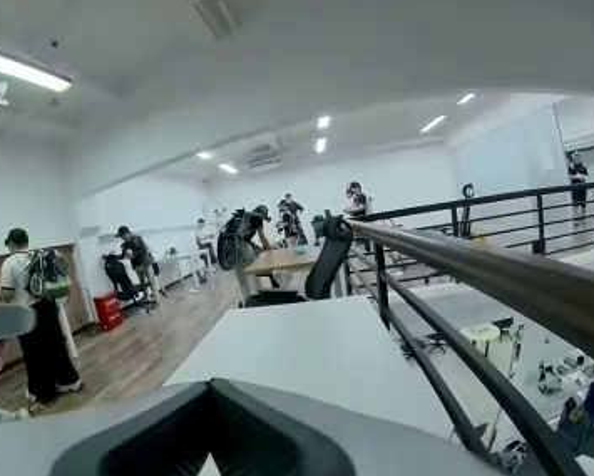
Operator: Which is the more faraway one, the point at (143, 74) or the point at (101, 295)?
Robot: the point at (101, 295)
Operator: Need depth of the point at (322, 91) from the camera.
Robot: 2.66 m
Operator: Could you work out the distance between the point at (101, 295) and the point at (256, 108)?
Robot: 3.47 m
